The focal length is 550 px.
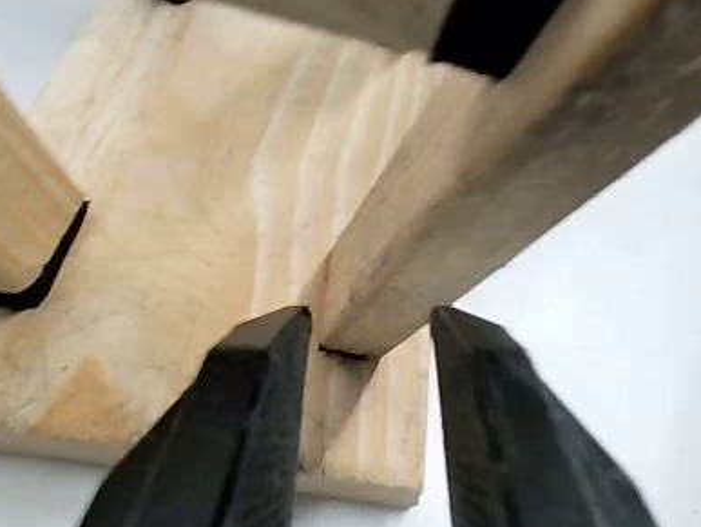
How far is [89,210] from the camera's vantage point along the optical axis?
15.1 centimetres

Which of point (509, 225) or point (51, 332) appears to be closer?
point (509, 225)

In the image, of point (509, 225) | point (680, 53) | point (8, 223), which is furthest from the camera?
point (8, 223)

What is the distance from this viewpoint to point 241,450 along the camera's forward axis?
0.06 meters

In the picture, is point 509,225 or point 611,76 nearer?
point 611,76

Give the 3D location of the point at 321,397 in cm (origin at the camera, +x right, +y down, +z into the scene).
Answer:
(-0.7, 3.2, 13.0)

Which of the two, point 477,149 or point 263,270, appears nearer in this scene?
point 477,149

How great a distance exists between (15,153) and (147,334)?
1.85 inches

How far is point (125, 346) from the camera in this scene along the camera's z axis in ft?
0.40

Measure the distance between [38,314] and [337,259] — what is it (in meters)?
0.07

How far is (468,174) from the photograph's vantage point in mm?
68

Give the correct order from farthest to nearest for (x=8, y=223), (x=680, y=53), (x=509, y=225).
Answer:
(x=8, y=223) → (x=509, y=225) → (x=680, y=53)

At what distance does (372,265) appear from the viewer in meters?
0.10

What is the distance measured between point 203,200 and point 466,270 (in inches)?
3.68

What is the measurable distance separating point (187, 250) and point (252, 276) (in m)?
0.02

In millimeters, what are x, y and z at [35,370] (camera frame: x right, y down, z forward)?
(-68, 23, 120)

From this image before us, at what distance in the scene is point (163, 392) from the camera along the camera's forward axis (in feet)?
0.39

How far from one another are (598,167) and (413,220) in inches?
1.07

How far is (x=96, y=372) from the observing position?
0.394 feet

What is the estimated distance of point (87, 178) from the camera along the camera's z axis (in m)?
0.16

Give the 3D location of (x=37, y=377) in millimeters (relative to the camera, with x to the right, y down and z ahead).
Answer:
(-68, 25, 119)

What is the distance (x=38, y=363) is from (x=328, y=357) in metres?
0.06

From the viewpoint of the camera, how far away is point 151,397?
0.12m
